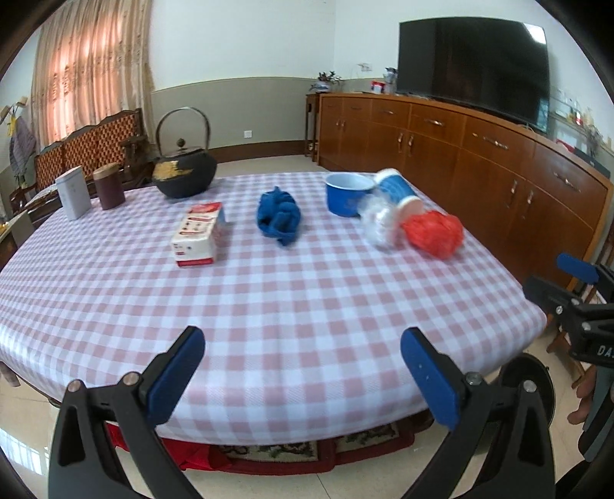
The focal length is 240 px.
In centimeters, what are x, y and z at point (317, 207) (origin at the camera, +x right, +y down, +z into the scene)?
(2.9, -9.2, 39.1)

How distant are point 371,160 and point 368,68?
45.86 inches

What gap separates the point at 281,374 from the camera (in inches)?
6.31

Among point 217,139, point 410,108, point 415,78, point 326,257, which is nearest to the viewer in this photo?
point 326,257

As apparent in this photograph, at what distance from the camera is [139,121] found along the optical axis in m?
1.645

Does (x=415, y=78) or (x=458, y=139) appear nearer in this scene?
(x=458, y=139)

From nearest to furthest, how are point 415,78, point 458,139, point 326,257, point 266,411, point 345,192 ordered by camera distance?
point 266,411 < point 326,257 < point 345,192 < point 458,139 < point 415,78

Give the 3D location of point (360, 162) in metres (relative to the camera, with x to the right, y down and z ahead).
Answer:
(0.456, -0.751, 1.623)

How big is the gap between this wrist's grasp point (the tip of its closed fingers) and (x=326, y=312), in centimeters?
8.4

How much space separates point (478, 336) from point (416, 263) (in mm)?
123

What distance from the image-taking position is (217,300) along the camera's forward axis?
0.221 meters

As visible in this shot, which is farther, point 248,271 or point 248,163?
point 248,163

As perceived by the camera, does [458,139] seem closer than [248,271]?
No

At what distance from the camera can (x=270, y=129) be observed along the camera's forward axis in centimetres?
234.0

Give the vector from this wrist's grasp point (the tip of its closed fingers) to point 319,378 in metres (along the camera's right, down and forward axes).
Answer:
(0.015, 0.052, 0.028)

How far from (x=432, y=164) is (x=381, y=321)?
1191mm

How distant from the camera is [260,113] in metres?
2.185

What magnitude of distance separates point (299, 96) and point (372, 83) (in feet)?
3.180

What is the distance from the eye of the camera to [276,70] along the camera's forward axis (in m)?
1.920

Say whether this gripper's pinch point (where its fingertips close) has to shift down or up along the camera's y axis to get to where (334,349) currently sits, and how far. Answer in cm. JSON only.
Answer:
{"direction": "down", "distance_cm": 3.6}

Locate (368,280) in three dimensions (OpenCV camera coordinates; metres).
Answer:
(0.073, 0.021, 0.246)

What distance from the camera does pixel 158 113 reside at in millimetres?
1759

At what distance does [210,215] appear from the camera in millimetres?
298

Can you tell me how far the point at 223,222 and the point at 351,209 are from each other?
19.5cm

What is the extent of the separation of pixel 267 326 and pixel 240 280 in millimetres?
69

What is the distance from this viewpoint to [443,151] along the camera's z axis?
94.0 cm

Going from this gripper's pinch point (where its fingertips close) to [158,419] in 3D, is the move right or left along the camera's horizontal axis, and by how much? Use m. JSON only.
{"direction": "left", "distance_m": 0.049}
